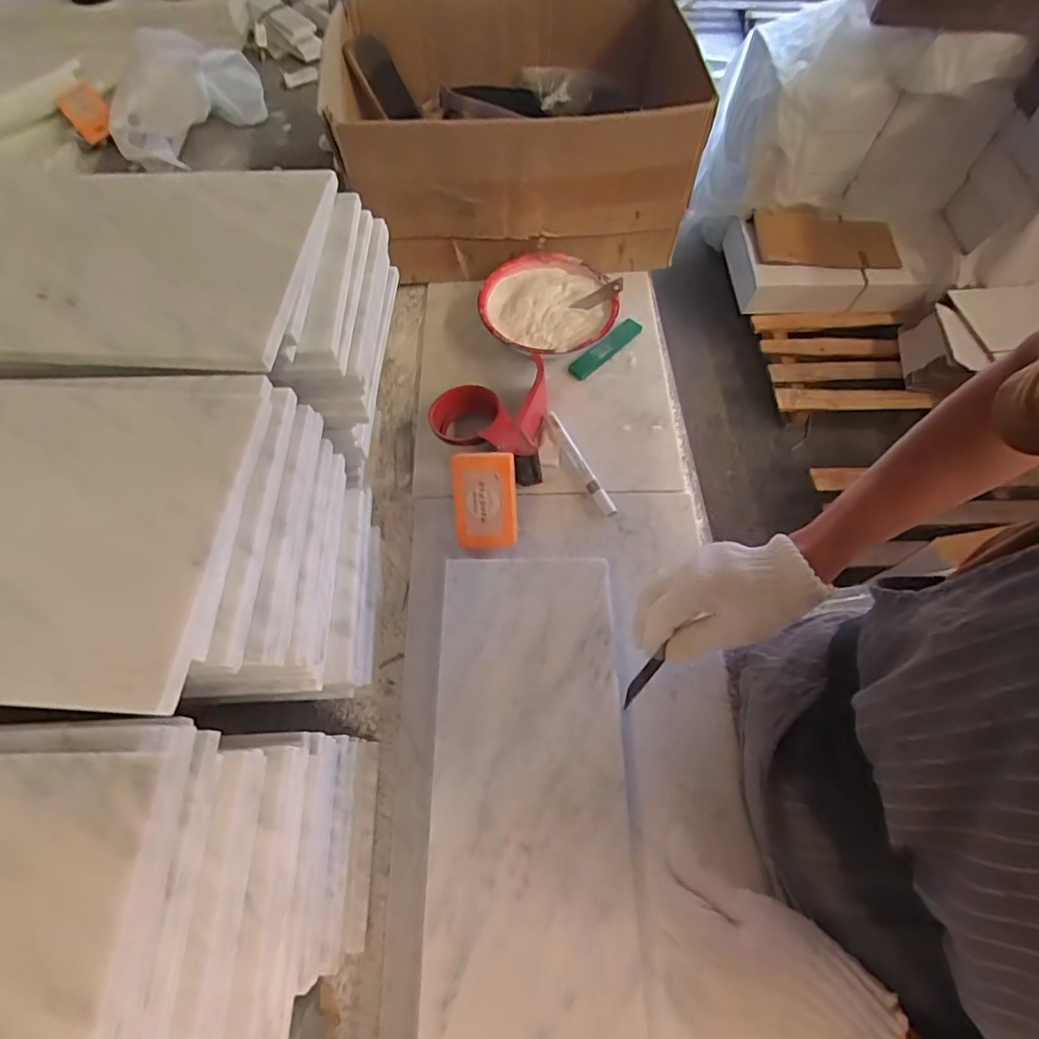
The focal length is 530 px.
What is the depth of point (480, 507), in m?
0.540
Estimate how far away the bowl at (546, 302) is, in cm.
68.6
